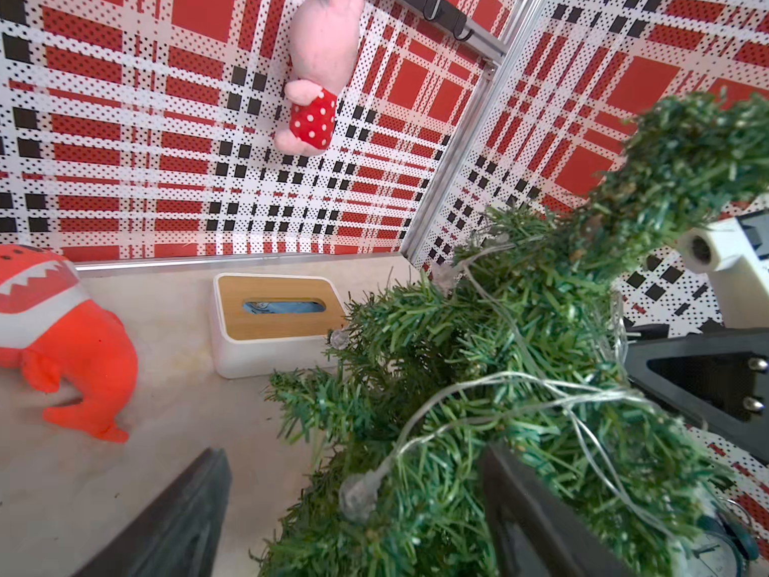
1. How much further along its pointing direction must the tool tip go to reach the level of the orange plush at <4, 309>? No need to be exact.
The orange plush at <4, 309>: 18 centimeters.
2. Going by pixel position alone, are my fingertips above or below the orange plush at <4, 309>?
The fingertips appear below the orange plush at <4, 309> in the 2D image.
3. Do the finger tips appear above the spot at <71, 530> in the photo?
Yes.
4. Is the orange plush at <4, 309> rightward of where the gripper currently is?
no
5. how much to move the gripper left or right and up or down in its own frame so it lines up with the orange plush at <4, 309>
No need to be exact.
Shift 30 centimeters left and 7 centimeters down.
